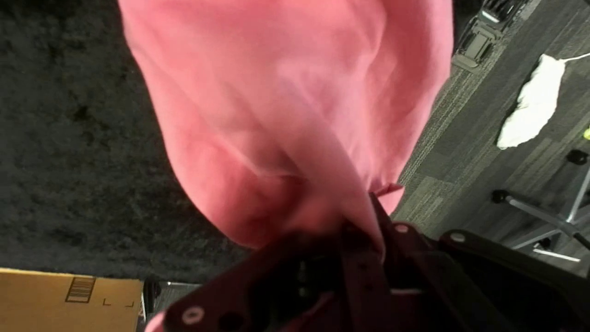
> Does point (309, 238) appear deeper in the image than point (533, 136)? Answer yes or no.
No.
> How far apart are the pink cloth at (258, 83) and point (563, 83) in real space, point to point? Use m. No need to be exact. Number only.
1.6
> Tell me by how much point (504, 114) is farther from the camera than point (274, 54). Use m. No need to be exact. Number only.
1.2
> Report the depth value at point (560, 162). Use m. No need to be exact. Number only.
1.5
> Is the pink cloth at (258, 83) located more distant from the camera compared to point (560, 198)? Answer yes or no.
No.
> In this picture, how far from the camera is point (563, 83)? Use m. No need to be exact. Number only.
1.3
